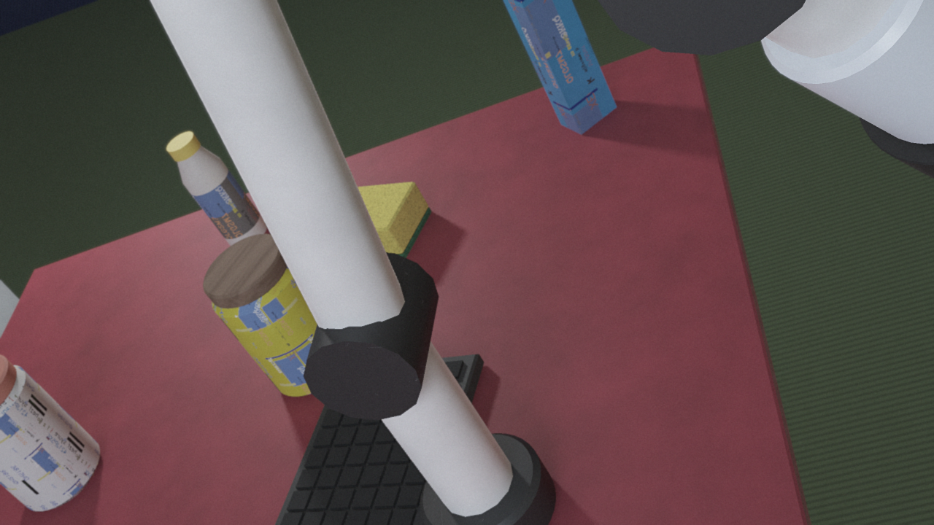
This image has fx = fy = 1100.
the surface at column 751, row 131 range from camera:
2248 mm
measured depth of the surface at column 360, row 297:
584 mm
closer to viewer the bottle near column 215, row 189 vs the jar near column 263, row 309:
The jar
lens-to-surface at column 251, row 199 distance:
1202 mm
sensor-to-surface at column 538, row 378 distance:
818 mm
the surface at column 309, row 36 observed depth:
3560 mm
